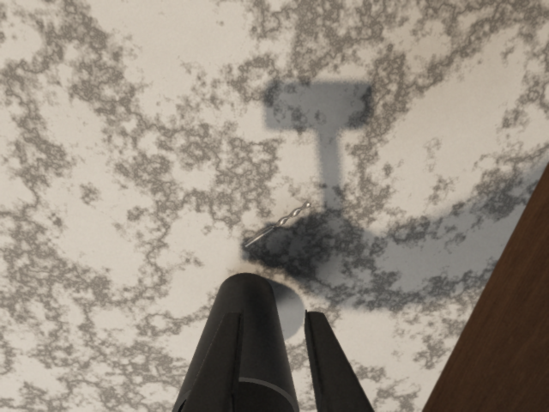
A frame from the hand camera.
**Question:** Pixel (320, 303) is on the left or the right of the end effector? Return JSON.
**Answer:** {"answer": "right"}

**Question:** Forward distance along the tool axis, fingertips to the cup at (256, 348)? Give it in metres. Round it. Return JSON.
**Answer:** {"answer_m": 0.03}

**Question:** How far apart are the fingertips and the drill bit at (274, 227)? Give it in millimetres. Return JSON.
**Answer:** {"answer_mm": 112}

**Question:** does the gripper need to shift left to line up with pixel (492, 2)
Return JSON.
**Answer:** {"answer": false}

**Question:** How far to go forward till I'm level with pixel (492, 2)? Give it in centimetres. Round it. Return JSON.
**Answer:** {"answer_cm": 12}

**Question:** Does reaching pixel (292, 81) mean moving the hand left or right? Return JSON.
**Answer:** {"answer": "right"}

